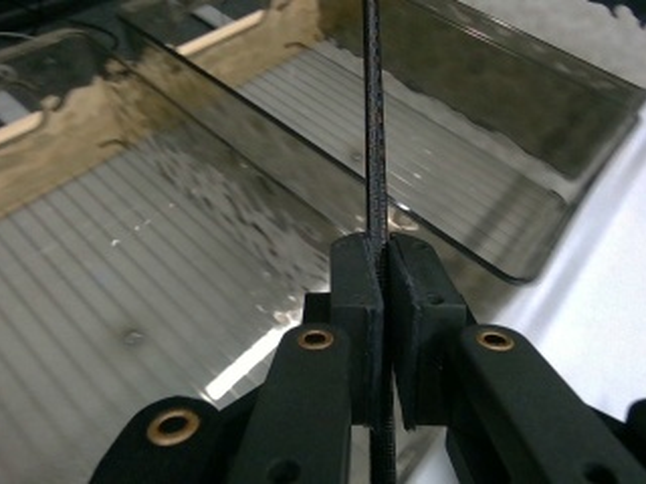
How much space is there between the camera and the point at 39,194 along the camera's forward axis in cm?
26.3

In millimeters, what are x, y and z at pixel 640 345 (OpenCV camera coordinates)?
(180, 59, 239)

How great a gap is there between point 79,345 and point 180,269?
60mm

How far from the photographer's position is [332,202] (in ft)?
0.698

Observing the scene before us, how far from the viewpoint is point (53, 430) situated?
0.193 m

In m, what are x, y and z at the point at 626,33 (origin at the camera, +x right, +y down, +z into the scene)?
(0.254, -0.175, 0.353)

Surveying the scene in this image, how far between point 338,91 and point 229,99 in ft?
0.469

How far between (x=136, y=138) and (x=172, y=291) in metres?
0.105

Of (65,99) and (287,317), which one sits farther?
(65,99)

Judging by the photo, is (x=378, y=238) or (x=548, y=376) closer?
(x=548, y=376)

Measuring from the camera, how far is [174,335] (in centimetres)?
22.0

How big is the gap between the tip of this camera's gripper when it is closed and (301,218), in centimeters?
8.1

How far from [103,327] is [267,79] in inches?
8.61

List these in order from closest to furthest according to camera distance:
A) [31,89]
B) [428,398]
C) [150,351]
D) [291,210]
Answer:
1. [428,398]
2. [291,210]
3. [150,351]
4. [31,89]

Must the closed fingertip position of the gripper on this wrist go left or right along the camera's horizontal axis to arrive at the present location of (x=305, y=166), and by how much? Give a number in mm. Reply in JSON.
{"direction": "left", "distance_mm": 22}

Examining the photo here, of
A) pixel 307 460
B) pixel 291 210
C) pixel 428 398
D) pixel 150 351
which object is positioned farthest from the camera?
pixel 150 351

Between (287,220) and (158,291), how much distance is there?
86 mm

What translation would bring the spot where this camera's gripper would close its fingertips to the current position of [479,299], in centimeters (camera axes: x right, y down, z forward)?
(5.2, 1.7, 7.0)

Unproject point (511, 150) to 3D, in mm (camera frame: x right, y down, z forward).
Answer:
(137, -66, 311)

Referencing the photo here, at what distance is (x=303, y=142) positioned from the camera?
7.82 inches

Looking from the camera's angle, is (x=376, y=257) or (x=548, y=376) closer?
(x=548, y=376)

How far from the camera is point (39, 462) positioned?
0.609 ft

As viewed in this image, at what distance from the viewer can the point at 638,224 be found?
291mm

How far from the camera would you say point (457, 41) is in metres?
0.288

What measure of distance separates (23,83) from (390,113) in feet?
0.755

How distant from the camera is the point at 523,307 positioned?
24.7cm

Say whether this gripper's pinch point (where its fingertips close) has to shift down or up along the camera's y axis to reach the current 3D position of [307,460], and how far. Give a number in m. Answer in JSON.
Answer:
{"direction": "down", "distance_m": 0.017}
